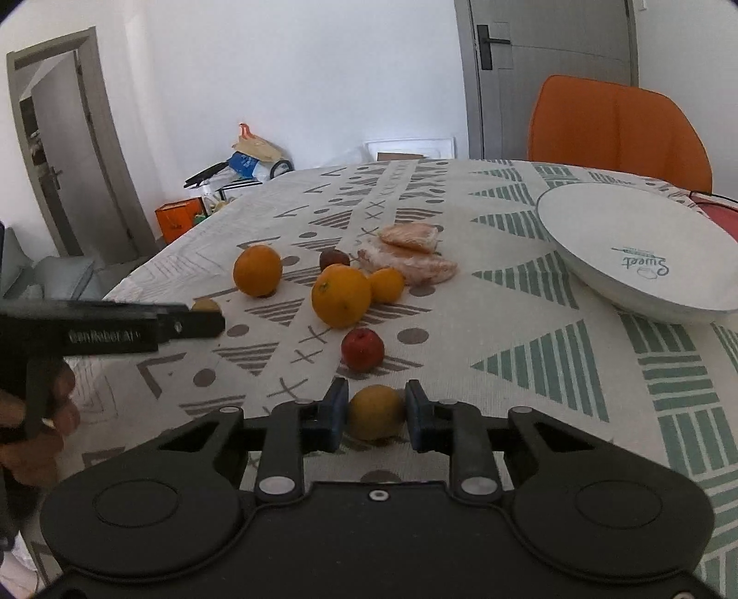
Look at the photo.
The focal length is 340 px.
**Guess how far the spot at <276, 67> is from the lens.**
I'd say 149.4 cm.

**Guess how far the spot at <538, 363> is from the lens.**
I'd say 17.4 cm.

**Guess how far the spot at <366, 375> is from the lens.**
I'd say 18.7 cm.

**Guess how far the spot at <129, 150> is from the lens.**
I'd say 188.3 cm.

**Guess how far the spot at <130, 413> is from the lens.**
I'd say 17.8 cm.

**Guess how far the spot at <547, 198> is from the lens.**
I'd say 25.9 cm.

